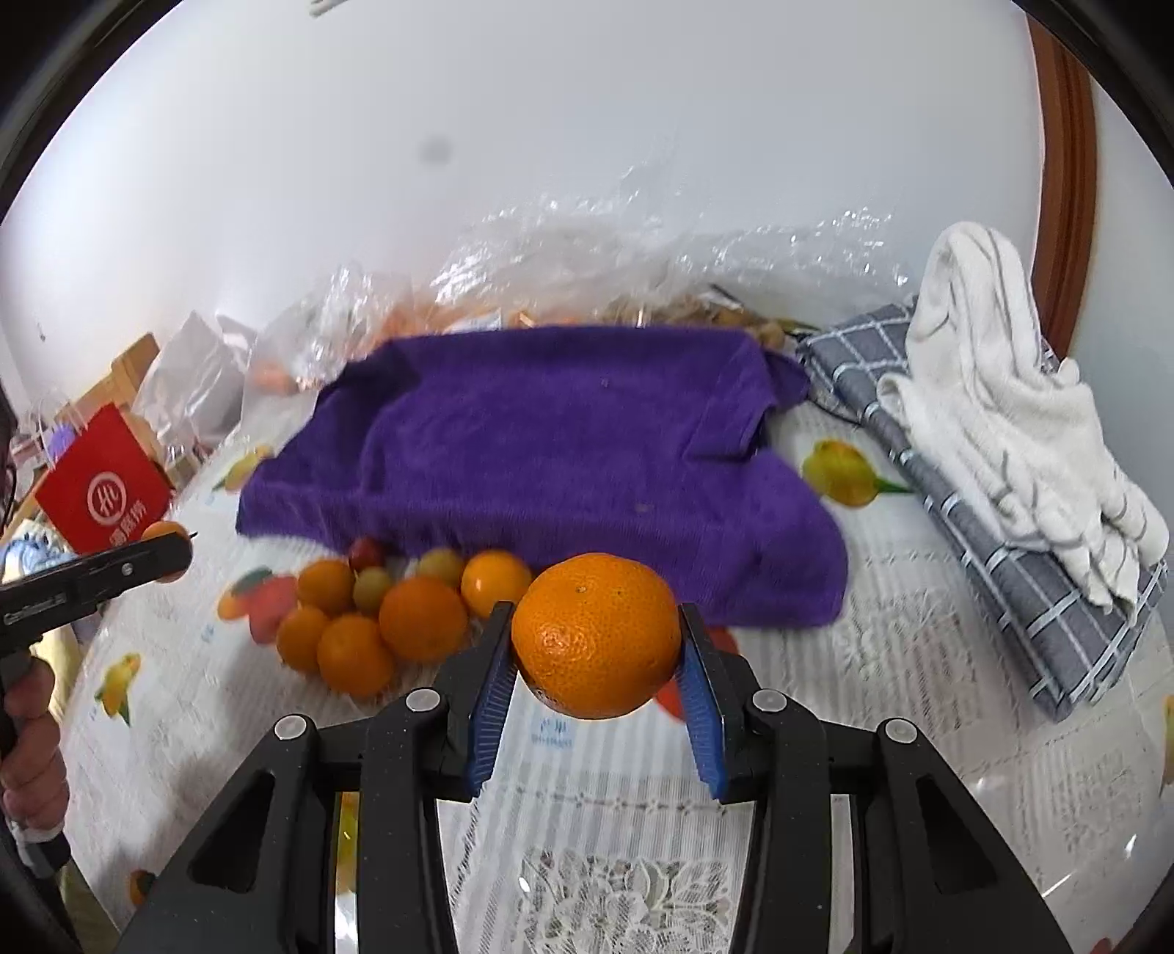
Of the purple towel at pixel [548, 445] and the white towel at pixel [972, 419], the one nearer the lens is the white towel.
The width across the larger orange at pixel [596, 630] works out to 0.038 meters.
